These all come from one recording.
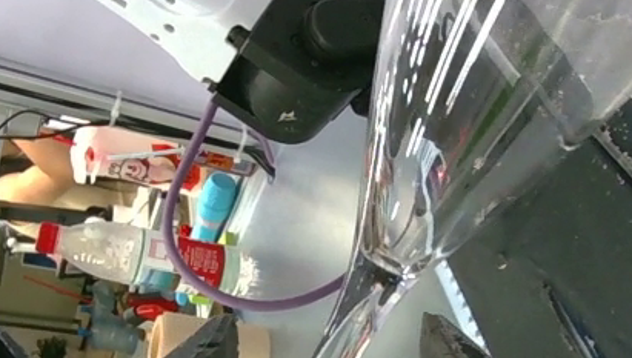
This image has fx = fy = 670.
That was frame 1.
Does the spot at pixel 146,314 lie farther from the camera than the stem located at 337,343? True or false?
true
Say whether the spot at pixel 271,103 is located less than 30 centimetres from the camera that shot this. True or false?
false
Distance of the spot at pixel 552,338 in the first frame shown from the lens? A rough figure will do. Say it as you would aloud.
thirty-one centimetres
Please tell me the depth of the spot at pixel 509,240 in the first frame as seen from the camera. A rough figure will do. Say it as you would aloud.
thirty-six centimetres
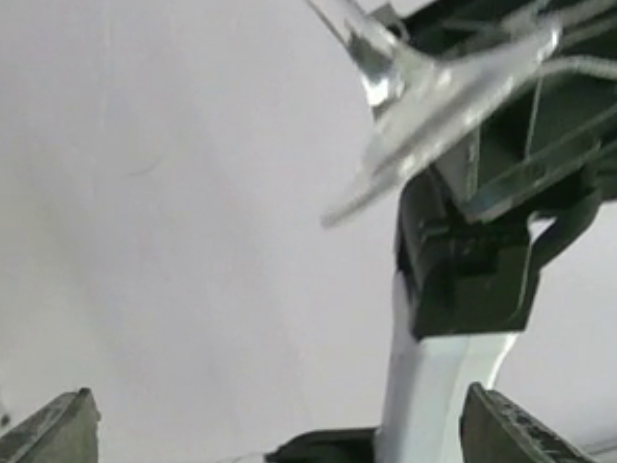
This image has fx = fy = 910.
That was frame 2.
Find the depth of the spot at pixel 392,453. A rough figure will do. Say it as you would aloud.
fifty-three centimetres
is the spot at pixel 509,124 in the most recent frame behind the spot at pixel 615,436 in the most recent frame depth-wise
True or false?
false
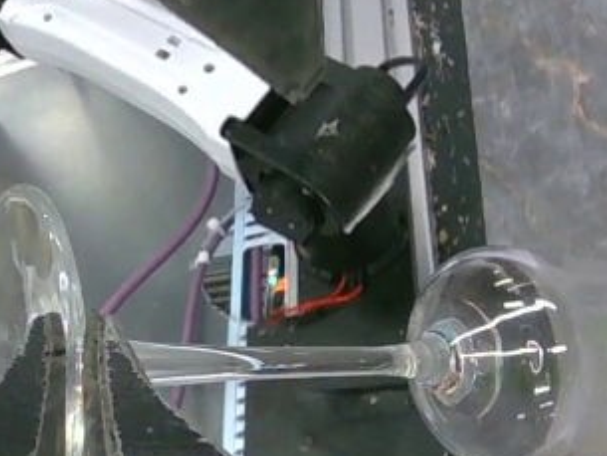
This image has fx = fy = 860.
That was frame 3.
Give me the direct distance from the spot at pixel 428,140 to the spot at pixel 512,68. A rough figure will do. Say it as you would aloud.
seven centimetres
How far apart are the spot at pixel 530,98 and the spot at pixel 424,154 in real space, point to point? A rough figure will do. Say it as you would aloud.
seven centimetres
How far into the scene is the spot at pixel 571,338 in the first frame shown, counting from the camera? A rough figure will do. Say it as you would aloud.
thirty centimetres
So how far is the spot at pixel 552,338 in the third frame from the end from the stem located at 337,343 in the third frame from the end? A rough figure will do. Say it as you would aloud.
twenty-one centimetres
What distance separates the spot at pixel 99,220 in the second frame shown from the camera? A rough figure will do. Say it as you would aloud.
eighty-five centimetres
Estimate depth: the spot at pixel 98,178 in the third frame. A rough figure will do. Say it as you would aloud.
sixty-eight centimetres
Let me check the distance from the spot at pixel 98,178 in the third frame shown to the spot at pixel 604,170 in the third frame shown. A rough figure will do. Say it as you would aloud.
thirty-five centimetres
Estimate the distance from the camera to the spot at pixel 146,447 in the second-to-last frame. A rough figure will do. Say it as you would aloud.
ninety centimetres
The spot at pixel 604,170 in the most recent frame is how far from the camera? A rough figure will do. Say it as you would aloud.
fifty-five centimetres
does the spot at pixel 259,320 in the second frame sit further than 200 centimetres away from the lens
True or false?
false
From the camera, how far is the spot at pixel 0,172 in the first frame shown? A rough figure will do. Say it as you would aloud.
seventy-one centimetres
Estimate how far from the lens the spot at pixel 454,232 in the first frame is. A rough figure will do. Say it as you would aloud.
twelve centimetres
